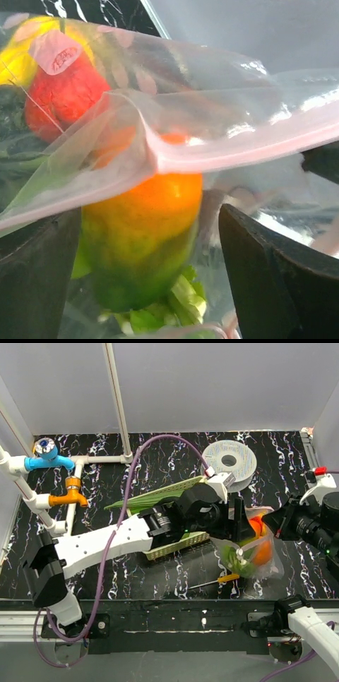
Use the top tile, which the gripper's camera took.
How far is the orange-green fruit at (x=141, y=227) from where the picture was taken? No need to be exact.
The orange-green fruit at (x=141, y=227) appears at a camera distance of 130mm.
Exercise: find the lateral displacement from the fingertips to the orange-green fruit at (x=141, y=227). No need to be exact.
The sideways correction needed to align the end effector with the orange-green fruit at (x=141, y=227) is 2mm to the left.
